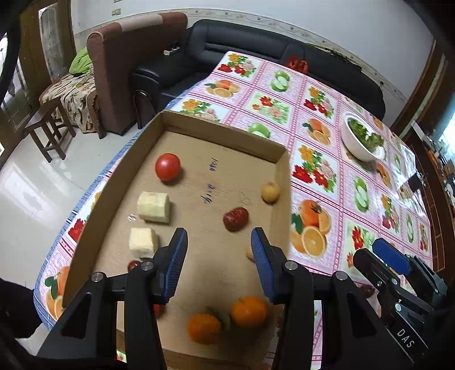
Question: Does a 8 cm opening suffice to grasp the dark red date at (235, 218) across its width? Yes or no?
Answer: Yes.

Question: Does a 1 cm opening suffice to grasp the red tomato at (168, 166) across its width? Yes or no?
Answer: No.

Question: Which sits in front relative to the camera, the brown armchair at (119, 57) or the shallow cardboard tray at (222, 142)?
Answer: The shallow cardboard tray is nearer the lens.

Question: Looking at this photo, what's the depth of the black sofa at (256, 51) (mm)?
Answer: Around 1053 mm.

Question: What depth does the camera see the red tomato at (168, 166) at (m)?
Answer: 0.205 m, roughly.

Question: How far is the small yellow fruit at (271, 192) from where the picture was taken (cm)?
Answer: Depth: 22.1 cm.

